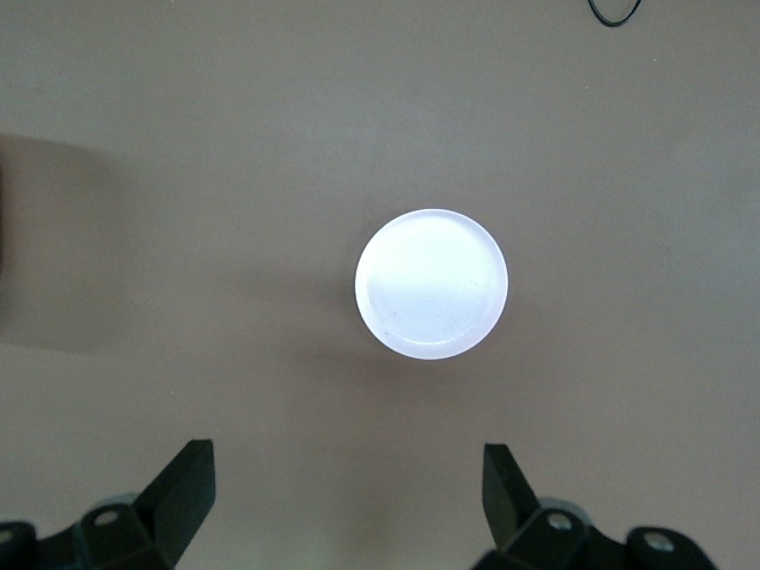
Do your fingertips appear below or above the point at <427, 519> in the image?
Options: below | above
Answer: above
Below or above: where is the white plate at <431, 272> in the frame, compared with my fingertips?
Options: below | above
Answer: above
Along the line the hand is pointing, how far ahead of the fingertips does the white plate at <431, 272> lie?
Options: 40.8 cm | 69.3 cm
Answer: 40.8 cm
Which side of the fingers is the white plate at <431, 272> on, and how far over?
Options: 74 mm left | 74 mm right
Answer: 74 mm right
